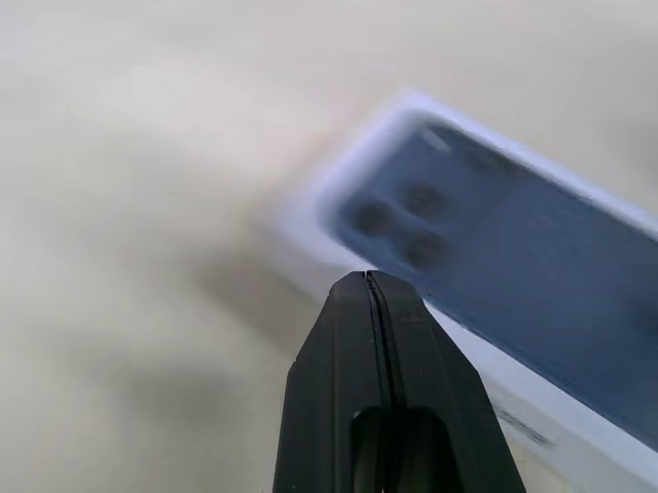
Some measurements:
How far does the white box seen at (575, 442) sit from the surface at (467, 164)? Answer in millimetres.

89

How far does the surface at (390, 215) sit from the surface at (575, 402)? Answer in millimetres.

70

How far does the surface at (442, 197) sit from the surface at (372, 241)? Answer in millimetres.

30

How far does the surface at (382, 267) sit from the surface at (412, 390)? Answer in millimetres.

60

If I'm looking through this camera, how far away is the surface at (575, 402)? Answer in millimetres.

98

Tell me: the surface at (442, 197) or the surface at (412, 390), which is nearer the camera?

surface at (412, 390)

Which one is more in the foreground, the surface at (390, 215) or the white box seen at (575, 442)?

white box seen at (575, 442)

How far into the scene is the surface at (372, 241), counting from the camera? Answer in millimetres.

122

